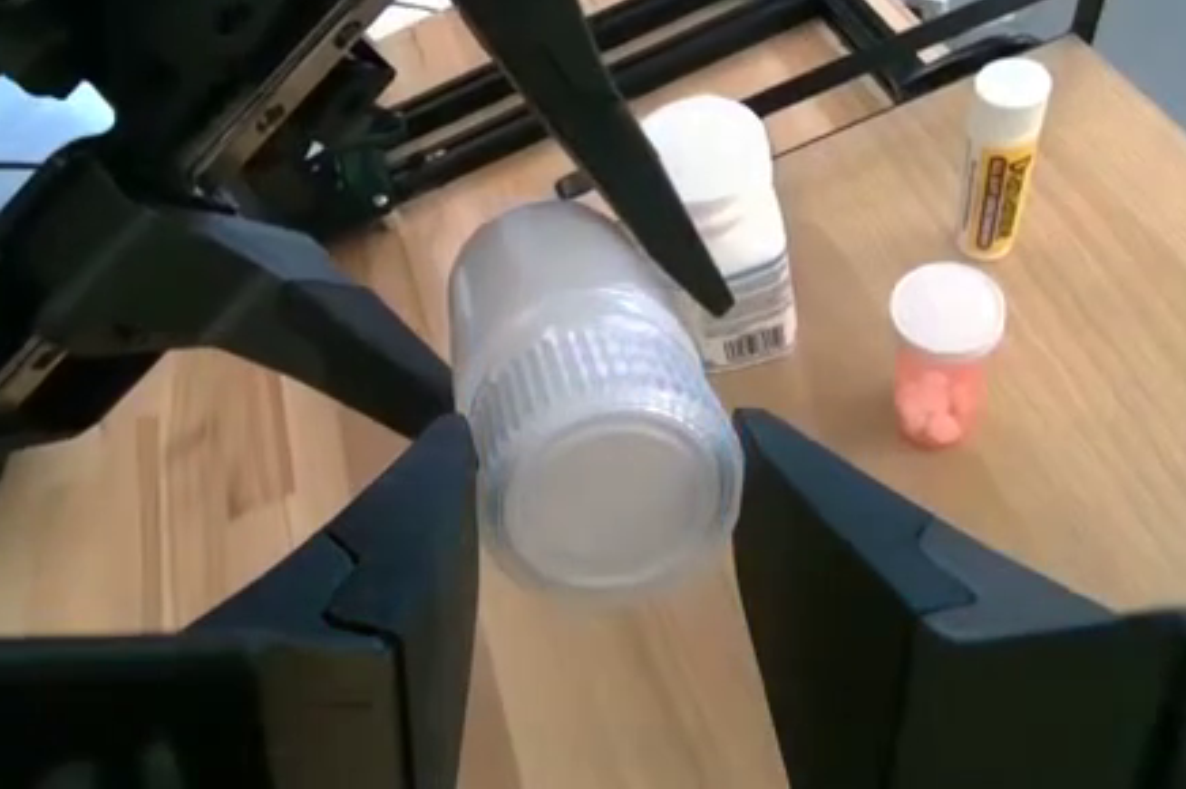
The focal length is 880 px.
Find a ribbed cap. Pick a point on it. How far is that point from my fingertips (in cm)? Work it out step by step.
Where the fingertips would meet: pixel (607, 451), depth ≈ 10.9 cm
Ribbed cap: pixel (602, 450), depth ≈ 9.7 cm
Ahead = object depth − fingertip depth = 9.7 − 10.9 = -1.2 cm
Right of the fingertips ≈ -0.2 cm
Down from the fingertips ≈ -0.2 cm
Straight-line distance = √(ahead² + right² + down²) = √((-1.2)² + (-0.2)² + (-0.2)²) = 1.2 cm
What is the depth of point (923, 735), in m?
0.061
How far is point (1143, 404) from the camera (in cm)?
24.4
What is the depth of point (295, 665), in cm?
4.3
